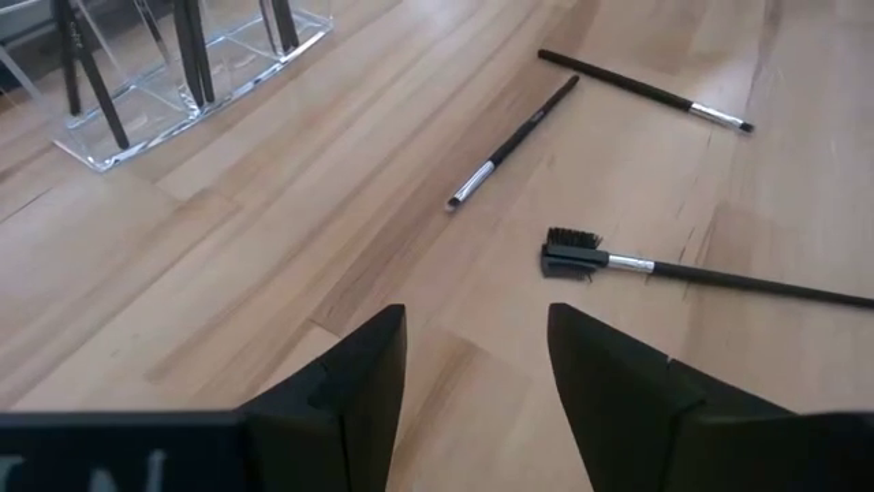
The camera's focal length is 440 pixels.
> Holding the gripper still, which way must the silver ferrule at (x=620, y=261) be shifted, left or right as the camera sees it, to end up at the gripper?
left
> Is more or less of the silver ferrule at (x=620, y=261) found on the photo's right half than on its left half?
more
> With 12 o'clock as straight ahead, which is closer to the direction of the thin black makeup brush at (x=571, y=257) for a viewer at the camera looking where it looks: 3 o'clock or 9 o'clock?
3 o'clock
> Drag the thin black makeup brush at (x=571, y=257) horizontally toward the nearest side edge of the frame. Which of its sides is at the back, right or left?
left
